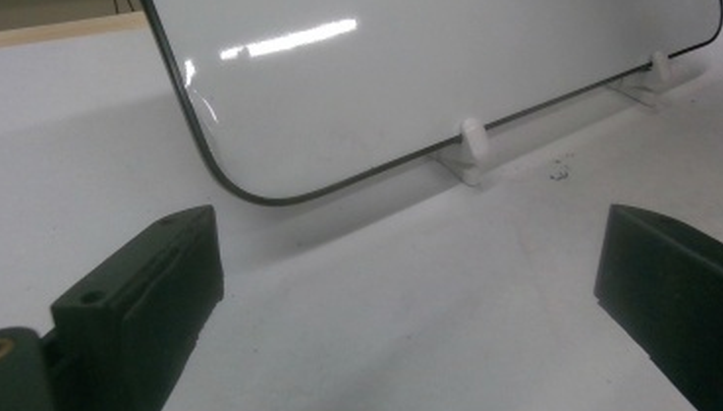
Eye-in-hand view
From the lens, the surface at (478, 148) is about 21.2 cm away.
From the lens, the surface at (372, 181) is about 22.8 cm away.
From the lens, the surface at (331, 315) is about 17.3 cm away.
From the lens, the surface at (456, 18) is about 21.2 cm away.
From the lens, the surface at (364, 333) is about 16.8 cm away.
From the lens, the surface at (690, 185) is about 23.6 cm away.
